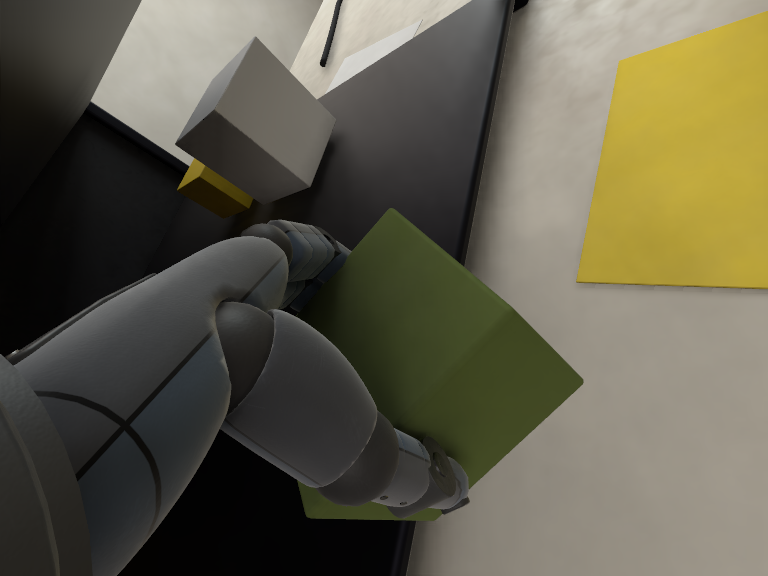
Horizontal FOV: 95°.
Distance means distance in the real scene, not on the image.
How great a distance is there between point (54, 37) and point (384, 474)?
42.3 centimetres

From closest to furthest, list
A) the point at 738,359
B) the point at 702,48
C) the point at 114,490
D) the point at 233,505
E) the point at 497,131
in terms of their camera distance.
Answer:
the point at 114,490
the point at 738,359
the point at 702,48
the point at 233,505
the point at 497,131

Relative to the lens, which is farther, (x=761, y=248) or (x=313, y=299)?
(x=761, y=248)

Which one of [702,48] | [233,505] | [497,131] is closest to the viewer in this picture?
[702,48]

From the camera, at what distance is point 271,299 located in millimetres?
90

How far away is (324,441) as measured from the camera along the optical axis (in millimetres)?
73

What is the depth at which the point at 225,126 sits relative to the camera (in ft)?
1.533

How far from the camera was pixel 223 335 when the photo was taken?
66 mm

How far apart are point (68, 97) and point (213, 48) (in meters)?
2.372

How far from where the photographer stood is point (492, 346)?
10.1cm

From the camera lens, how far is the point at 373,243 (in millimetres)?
150

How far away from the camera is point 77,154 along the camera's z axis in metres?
0.943

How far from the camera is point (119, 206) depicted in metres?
1.007

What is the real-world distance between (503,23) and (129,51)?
8.196ft

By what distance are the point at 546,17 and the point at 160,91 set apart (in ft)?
8.077

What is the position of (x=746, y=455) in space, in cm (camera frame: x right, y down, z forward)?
(19.3, 8.9, 18.9)

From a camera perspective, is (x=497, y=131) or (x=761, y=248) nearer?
(x=761, y=248)

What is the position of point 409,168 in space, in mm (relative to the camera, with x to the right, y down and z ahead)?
(31, -144, 427)

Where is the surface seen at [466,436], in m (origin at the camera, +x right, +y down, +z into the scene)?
(0.029, 0.052, 0.124)

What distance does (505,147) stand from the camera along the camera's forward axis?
39.6cm

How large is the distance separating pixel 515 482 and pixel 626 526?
0.065 metres

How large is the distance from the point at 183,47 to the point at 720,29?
2.834 meters

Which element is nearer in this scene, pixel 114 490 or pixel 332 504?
pixel 114 490
